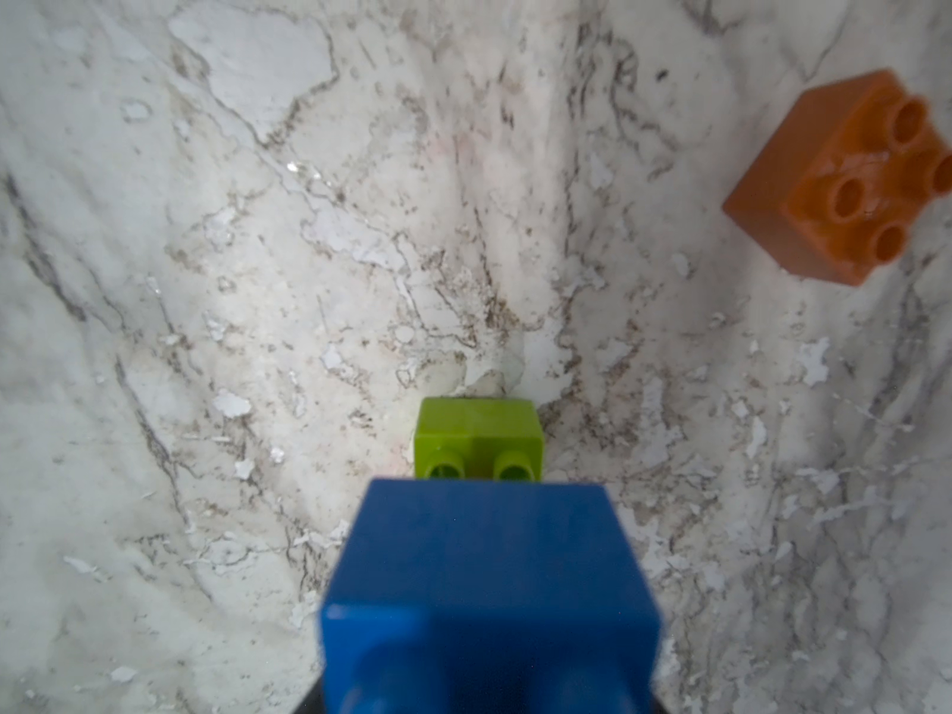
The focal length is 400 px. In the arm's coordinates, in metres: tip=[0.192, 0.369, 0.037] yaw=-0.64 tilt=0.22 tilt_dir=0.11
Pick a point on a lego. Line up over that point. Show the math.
Lego: at (839, 184)
Where the gripper would land: (453, 496)
Offset right in the picture: about 0.079 m
Offset up in the picture: about 0.084 m
Picture right, in the arm's axes = (cos(yaw), sin(yaw)) = (cos(-0.64), sin(-0.64)) = (0.802, -0.597)
Picture up, in the arm's axes = (-sin(yaw), cos(yaw)) = (0.597, 0.802)
Move = offset right * picture right + offset up * picture up = 0.079 * (0.802, -0.597) + 0.084 * (0.597, 0.802) = (0.114, 0.020) m
Target = tip + move = (0.192, 0.369) + (0.114, 0.020) = (0.306, 0.389) m
Length of the move = sqrt(0.114^2 + 0.020^2) = 0.116 m
Lined up before moving (within 0.02 m)? 0.116 >= 0.02, so no
